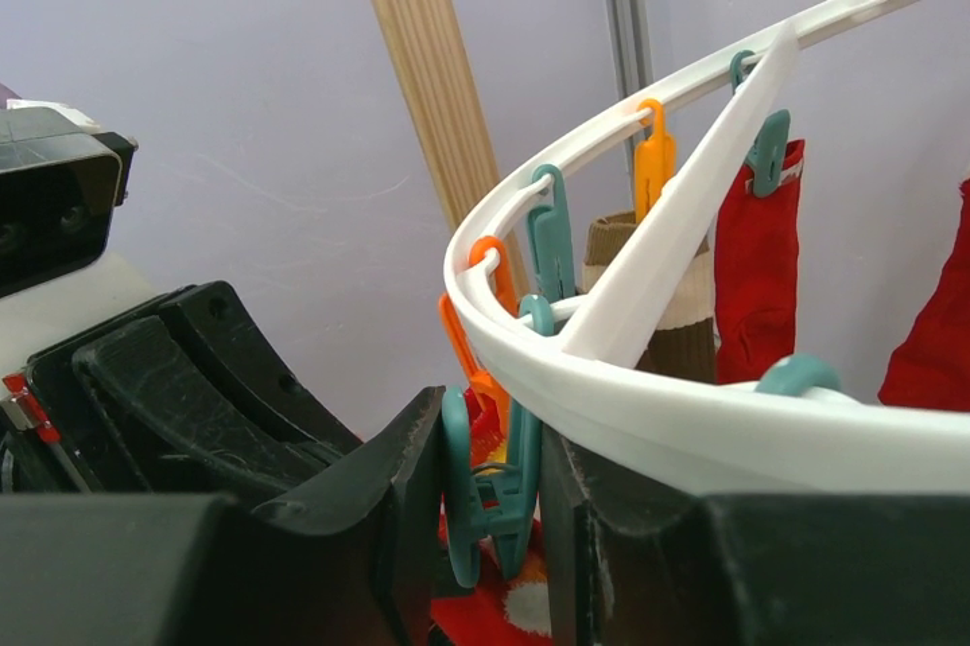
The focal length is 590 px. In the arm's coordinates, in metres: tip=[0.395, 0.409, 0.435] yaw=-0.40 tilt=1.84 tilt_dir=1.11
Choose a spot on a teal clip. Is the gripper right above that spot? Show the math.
Teal clip: at (492, 490)
Where the gripper would land: (487, 400)
Offset right in the image ≈ 0.001 m
Offset up in the image ≈ -0.027 m
Image right, in the arm's axes = (cos(yaw), sin(yaw)) = (cos(-0.40), sin(-0.40)) = (0.921, -0.389)
Image up, in the arm's axes = (-sin(yaw), cos(yaw)) = (0.389, 0.921)
Move = offset right × image right + offset up × image up = 0.001 × (0.921, -0.389) + (-0.027) × (0.389, 0.921) = (-0.010, -0.025) m
Target = tip + move = (0.395, 0.409) + (-0.010, -0.025) = (0.385, 0.384) m
Length of the move = √((-0.010)² + (-0.025)²) = 0.027 m
Lined up (within 0.02 m)? 0.027 ≥ 0.02, so no
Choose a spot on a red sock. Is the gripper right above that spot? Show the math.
Red sock: at (757, 245)
Where the gripper would land: (487, 400)
Offset right in the image ≈ 0.099 m
Offset up in the image ≈ 0.084 m
Image right, in the arm's axes = (cos(yaw), sin(yaw)) = (cos(-0.40), sin(-0.40)) = (0.921, -0.389)
Image up, in the arm's axes = (-sin(yaw), cos(yaw)) = (0.389, 0.921)
Move = offset right × image right + offset up × image up = 0.099 × (0.921, -0.389) + 0.084 × (0.389, 0.921) = (0.124, 0.039) m
Target = tip + move = (0.395, 0.409) + (0.124, 0.039) = (0.519, 0.448) m
Length of the move = √(0.124² + 0.039²) = 0.130 m
Lined up (within 0.02 m)? 0.130 ≥ 0.02, so no
